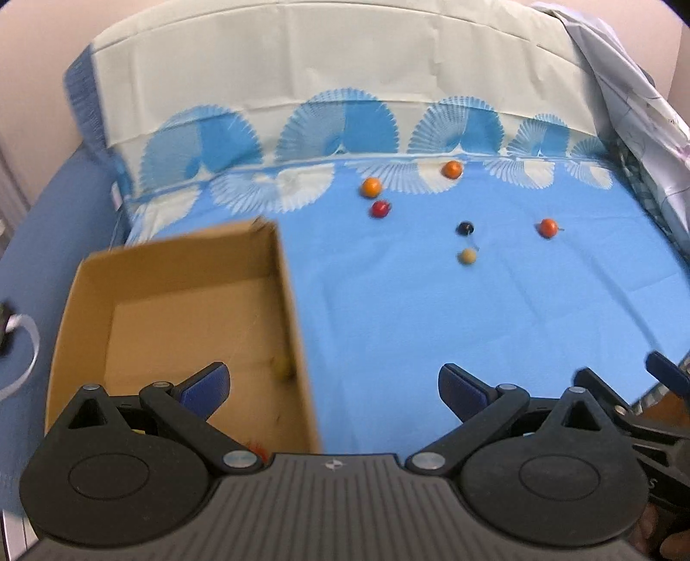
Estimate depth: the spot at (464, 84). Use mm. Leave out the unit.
582
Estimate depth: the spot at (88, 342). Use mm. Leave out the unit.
319
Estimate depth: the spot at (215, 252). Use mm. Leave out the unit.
385
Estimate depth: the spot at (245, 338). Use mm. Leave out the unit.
386
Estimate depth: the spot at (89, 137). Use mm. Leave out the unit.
461
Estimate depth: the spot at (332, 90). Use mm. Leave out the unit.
552
